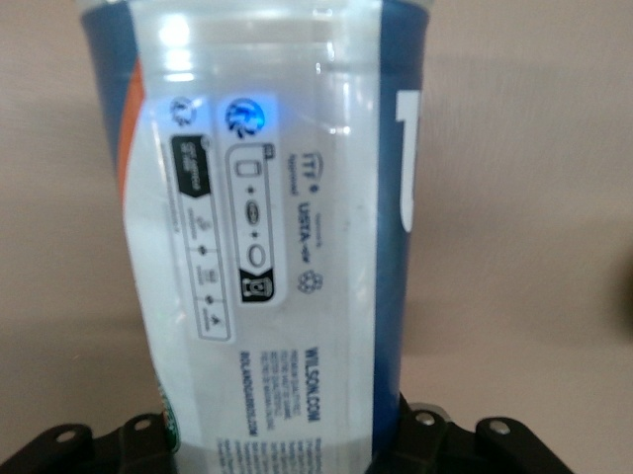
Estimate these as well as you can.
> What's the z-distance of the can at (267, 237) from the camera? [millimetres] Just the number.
76
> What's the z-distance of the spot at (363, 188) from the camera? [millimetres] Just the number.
77
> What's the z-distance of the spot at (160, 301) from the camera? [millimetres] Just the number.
82
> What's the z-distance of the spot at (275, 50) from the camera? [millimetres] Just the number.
67
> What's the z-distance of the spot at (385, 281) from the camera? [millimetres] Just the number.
85
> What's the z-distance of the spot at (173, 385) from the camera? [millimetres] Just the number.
88
